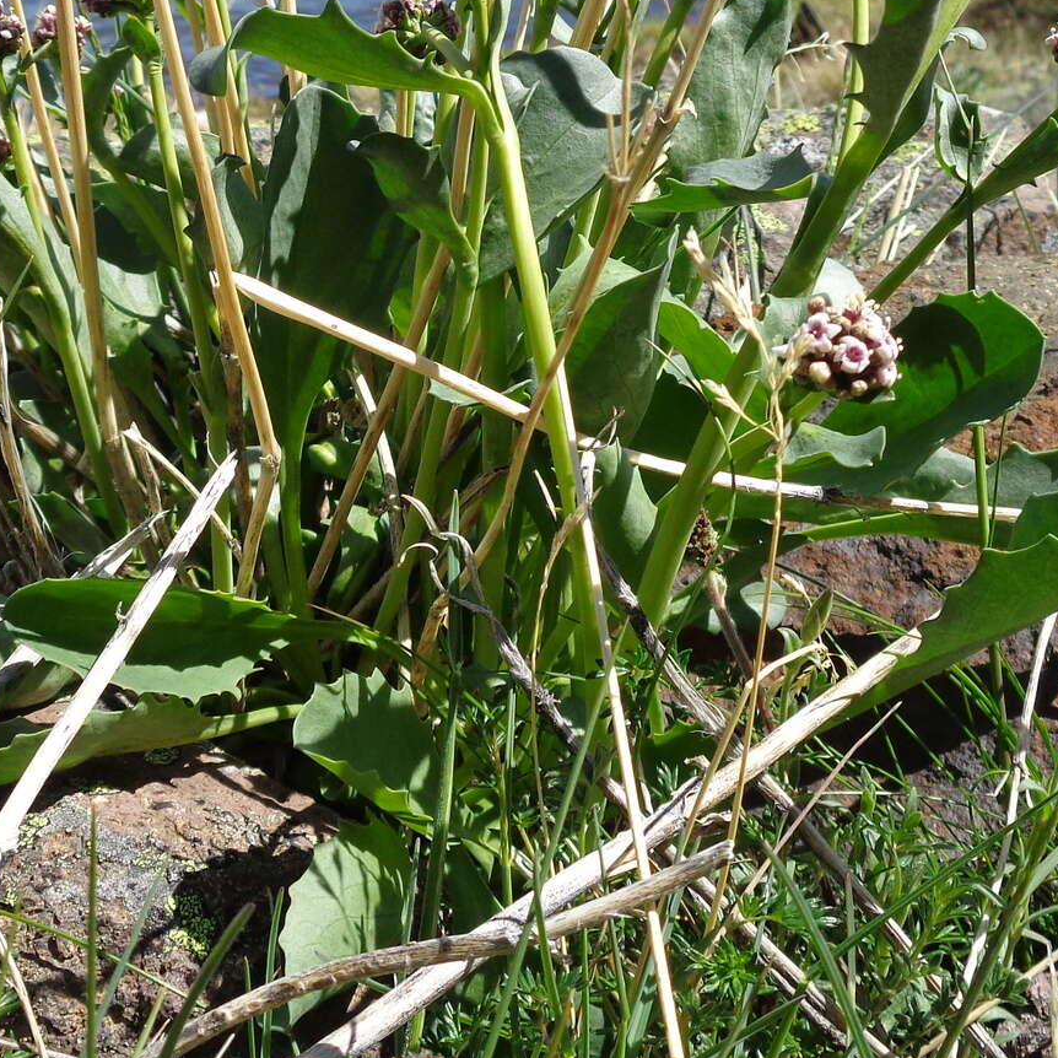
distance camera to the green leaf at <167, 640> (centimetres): 46.4
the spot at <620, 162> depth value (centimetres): 44.5
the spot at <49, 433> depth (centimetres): 55.1
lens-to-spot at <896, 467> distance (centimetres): 45.9
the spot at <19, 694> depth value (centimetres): 47.4
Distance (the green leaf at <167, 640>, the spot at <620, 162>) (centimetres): 14.7
